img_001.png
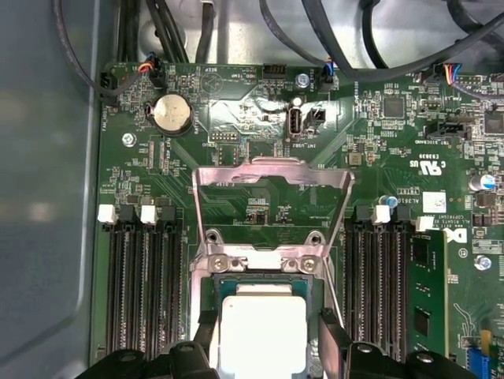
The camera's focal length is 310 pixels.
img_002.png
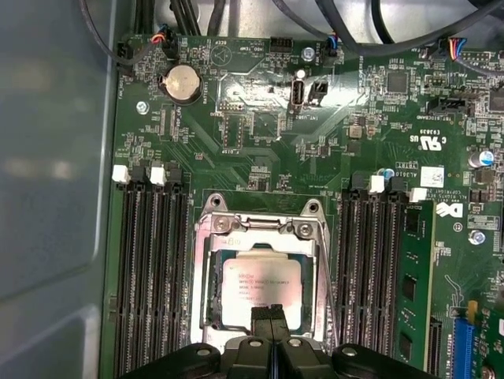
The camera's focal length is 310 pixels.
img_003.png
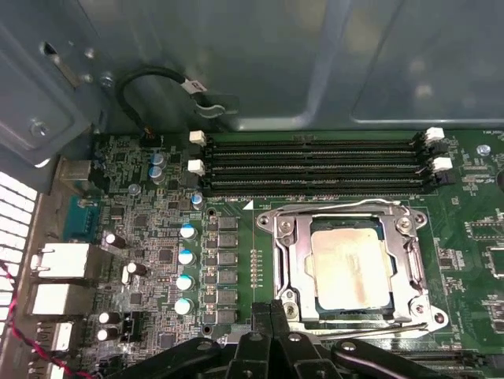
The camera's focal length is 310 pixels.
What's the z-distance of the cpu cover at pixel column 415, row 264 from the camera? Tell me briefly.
The depth is 173 millimeters.
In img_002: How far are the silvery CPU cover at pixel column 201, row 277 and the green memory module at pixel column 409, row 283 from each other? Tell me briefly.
111 millimeters
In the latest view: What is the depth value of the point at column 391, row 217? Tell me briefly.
Somewhere near 183 millimeters.
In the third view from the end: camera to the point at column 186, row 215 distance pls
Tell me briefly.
The depth is 168 millimeters.
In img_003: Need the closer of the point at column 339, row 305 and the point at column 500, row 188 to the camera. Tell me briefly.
Looks like the point at column 339, row 305.
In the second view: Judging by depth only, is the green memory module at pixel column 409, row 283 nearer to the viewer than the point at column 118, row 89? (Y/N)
Y
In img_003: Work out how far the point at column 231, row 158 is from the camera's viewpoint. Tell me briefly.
Looks like 201 millimeters.
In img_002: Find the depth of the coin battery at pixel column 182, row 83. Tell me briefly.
That's 176 millimeters.
